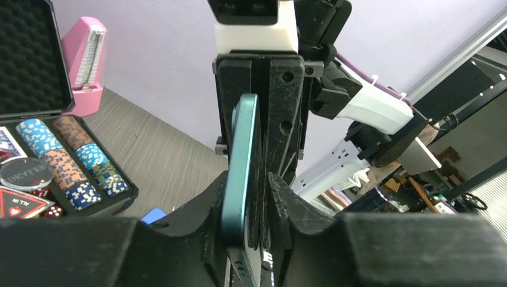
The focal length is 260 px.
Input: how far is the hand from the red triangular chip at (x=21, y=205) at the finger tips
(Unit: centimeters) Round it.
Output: 36 cm
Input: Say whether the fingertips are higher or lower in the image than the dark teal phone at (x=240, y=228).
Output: Higher
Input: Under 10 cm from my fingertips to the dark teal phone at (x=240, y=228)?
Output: Yep
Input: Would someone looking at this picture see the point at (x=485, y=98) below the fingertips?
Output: Nope
